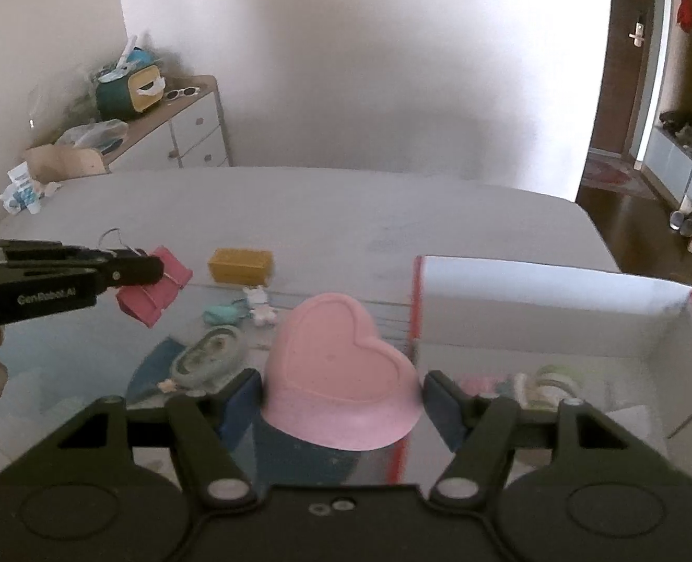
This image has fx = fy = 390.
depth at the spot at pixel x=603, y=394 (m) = 0.295
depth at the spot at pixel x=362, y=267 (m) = 0.452
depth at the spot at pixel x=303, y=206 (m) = 0.558
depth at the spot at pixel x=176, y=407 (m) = 0.086
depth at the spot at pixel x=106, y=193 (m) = 0.662
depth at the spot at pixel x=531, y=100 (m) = 1.015
